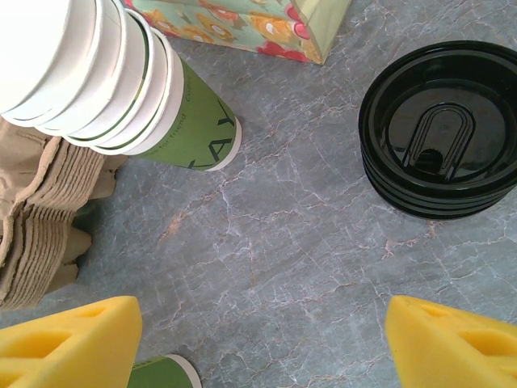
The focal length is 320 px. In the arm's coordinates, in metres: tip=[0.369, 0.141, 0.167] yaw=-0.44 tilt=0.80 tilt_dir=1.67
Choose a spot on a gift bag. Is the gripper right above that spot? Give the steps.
Gift bag: pixel (296, 30)
Spot straight below the gripper: (360, 279)
Error right in the picture ~ -0.024 m
Error up in the picture ~ 0.175 m
Picture right, in the arm's axes = (cos(yaw), sin(yaw)) = (cos(-0.44), sin(-0.44)) = (0.905, -0.426)
Picture up, in the arm's axes = (-sin(yaw), cos(yaw)) = (0.426, 0.905)
Move = error right * picture right + error up * picture up = -0.024 * (0.905, -0.426) + 0.175 * (0.426, 0.905) = (0.053, 0.169) m
Goal = tip + move = (0.369, 0.141) + (0.053, 0.169) = (0.422, 0.310) m
Distance to move = sqrt(0.053**2 + 0.169**2) = 0.177 m
Lined up (within 0.02 m)? 0.177 >= 0.02, so no
